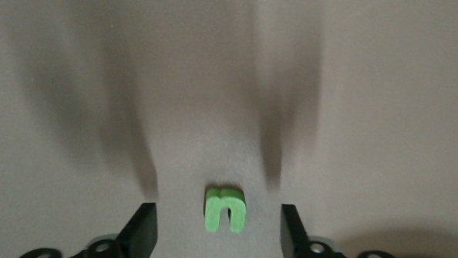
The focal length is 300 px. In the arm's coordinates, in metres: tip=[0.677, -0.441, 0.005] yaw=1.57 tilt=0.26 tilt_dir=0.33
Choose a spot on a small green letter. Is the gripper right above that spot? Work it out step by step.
Small green letter: at (227, 198)
Where the gripper would land: (217, 219)
Error right in the picture ≈ 0.006 m
Error up in the picture ≈ 0.014 m
Picture right, in the arm's axes = (cos(yaw), sin(yaw)) = (cos(1.57), sin(1.57)) = (0.001, 1.000)
Picture up, in the arm's axes = (-sin(yaw), cos(yaw)) = (-1.000, 0.001)
Move = error right × picture right + error up × picture up = 0.006 × (0.001, 1.000) + 0.014 × (-1.000, 0.001) = (-0.014, 0.006) m
Target = tip + move = (0.677, -0.441) + (-0.014, 0.006) = (0.663, -0.435) m
Length of the move = √((-0.014)² + 0.006²) = 0.015 m
Lined up (within 0.02 m)? 0.015 < 0.02, so yes
